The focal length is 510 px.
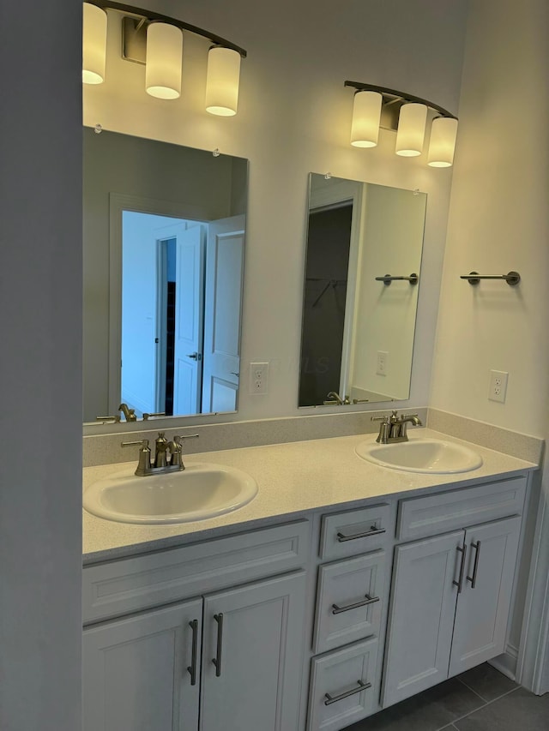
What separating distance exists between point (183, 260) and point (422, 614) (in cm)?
141

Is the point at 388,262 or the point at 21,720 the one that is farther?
the point at 388,262

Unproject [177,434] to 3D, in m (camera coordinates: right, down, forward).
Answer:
(-0.32, 0.23, 1.72)

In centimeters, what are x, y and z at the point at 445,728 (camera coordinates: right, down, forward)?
(59, 124, 176)

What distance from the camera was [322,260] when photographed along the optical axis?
1958mm

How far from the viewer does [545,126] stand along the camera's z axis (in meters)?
1.86

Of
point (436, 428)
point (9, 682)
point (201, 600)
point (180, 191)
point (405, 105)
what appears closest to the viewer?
point (9, 682)

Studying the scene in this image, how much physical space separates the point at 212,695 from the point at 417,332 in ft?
5.21

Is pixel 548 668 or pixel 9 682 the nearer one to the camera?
pixel 9 682

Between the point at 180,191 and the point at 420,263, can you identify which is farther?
the point at 420,263

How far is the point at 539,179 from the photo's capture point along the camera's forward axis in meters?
1.88

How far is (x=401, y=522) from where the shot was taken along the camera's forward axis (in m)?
1.59

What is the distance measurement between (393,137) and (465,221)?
18.4 inches

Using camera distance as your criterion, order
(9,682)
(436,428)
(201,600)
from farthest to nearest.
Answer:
(436,428) > (201,600) > (9,682)

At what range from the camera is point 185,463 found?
1.64m

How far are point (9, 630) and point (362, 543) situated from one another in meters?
1.02

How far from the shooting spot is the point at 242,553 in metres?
1.31

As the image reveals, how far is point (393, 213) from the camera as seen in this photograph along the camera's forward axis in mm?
2115

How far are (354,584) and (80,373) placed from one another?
114 centimetres

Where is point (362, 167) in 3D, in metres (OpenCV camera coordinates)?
(0.34, -0.77, 2.01)

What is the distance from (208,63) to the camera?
5.24 ft

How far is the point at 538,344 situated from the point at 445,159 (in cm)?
82

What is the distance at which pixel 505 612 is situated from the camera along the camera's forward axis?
6.46 ft
